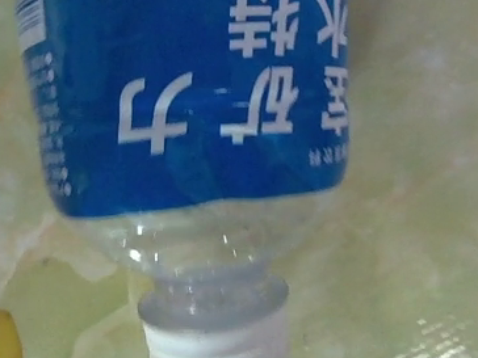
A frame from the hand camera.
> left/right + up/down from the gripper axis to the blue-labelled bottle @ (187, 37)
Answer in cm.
Left 1.3 cm, then up 5.2 cm.
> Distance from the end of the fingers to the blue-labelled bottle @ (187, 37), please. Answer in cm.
5.4 cm.
